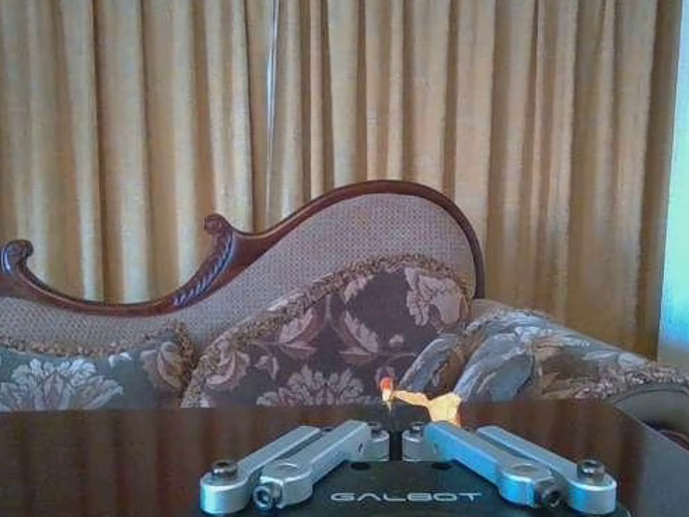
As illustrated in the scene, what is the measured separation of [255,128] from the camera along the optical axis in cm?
210.2

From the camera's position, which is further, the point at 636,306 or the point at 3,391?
the point at 636,306

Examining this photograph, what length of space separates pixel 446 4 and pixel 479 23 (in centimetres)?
15.0

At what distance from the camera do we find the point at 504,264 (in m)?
2.273

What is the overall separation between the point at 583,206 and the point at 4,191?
226.7 centimetres

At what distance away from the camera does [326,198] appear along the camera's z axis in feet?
5.469

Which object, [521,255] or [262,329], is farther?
[521,255]

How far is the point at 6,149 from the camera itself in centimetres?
205.2

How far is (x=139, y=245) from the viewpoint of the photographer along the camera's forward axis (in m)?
2.105

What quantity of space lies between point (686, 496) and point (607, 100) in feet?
7.456

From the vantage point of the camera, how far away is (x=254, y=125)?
2100 mm

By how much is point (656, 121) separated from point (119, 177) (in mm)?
2133

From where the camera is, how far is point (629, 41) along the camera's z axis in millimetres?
2238

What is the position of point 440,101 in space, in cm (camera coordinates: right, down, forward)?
(38.4, -62.3, 220.5)

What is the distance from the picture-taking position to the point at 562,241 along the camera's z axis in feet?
7.308

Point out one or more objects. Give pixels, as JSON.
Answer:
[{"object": "tiny orange scrap", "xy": [426, 402]}]

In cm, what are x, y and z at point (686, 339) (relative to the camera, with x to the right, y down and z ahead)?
(112.5, 26.6, 174.0)
